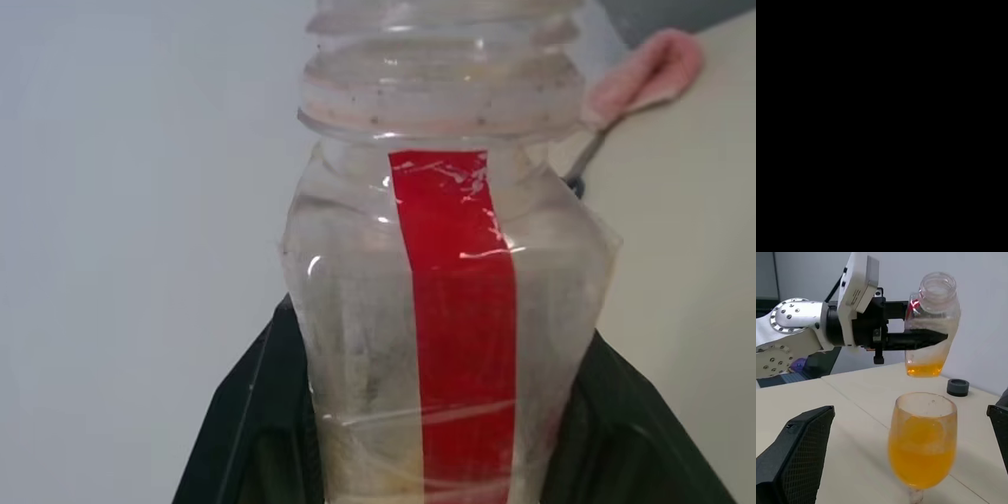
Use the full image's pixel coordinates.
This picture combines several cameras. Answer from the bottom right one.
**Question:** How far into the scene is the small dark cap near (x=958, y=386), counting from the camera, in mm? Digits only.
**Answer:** 668

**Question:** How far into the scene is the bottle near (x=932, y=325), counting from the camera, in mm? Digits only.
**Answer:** 253

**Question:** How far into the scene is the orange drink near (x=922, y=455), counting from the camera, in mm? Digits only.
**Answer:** 216

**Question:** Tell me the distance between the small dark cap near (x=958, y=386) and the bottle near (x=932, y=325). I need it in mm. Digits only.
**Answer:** 447

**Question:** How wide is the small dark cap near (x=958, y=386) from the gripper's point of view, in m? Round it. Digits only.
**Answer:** 0.06

